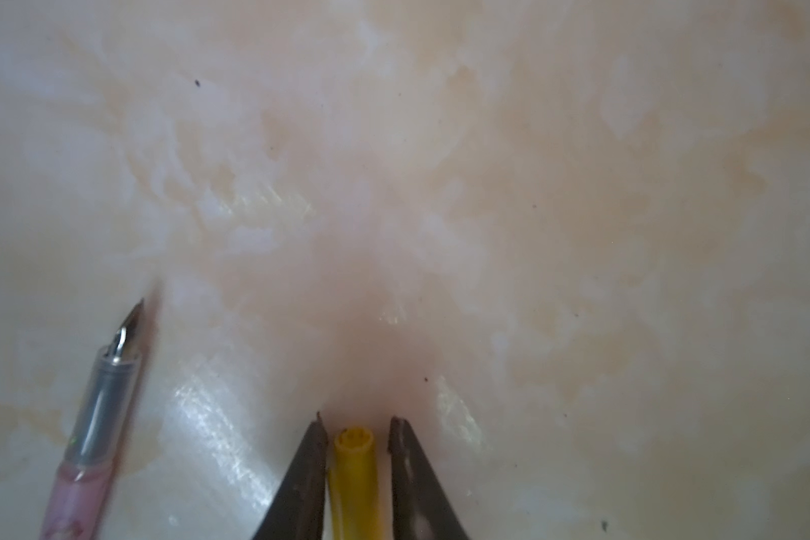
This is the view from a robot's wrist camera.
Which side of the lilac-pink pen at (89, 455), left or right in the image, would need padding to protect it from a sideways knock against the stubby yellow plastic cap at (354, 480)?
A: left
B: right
B
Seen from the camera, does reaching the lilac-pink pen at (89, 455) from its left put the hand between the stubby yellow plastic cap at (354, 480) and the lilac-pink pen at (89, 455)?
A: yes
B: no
B
